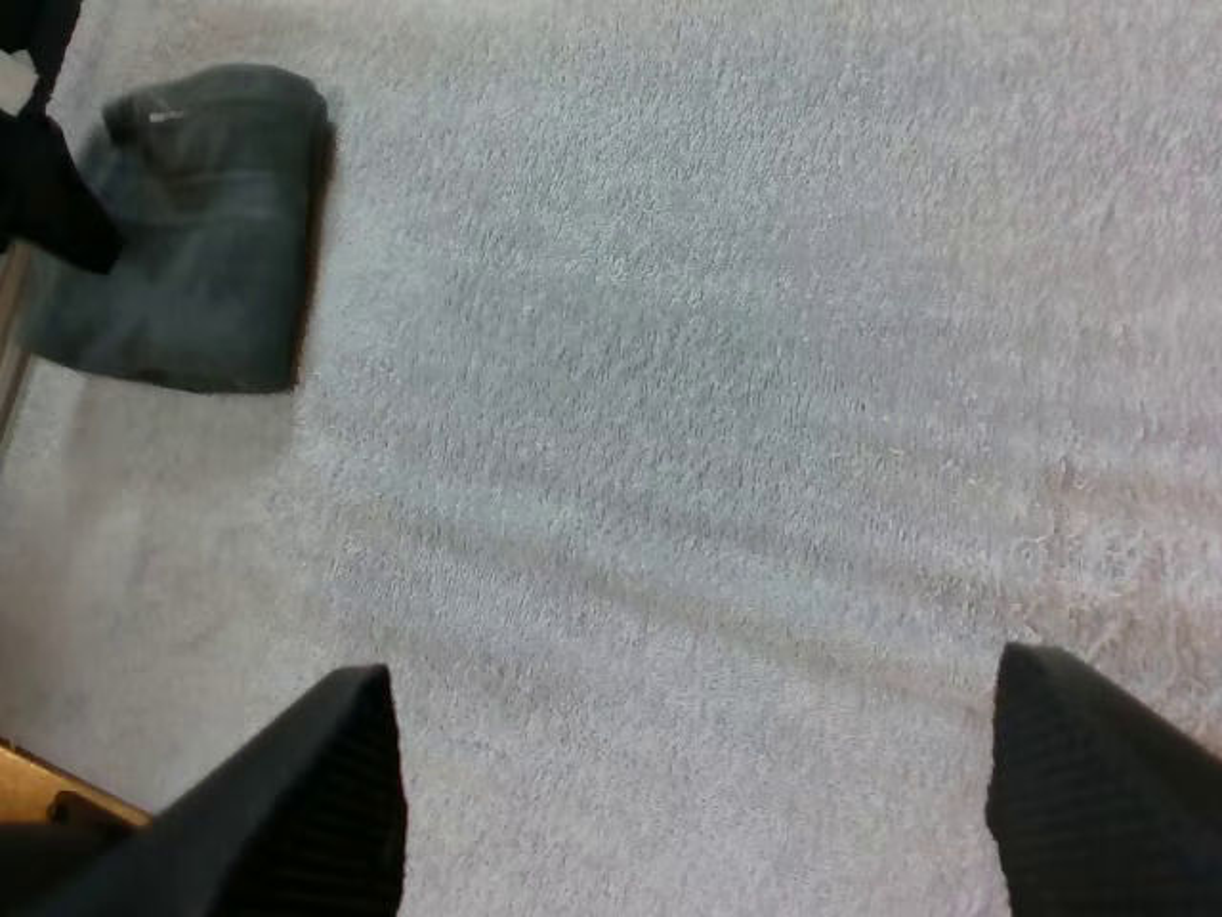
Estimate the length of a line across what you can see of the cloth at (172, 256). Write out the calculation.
Real size ≈ 14.6 cm
Endpoints: (153, 380), (201, 72)
Size in pixels = √((201 − 153)² + (380 − 72)²) = 312 px
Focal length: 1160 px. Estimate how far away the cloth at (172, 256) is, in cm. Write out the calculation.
Distance from the camera = focal length × real size ÷ size in pixels = 1160 × 14.6 ÷ 312 = 54.3 cm
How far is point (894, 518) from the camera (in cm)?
37.6
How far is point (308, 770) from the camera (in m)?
0.092
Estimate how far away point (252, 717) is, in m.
0.496
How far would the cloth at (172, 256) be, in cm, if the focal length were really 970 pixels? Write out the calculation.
Distance from the camera = focal length × real size ÷ size in pixels = 970 × 14.6 ÷ 312 = 45.4 cm
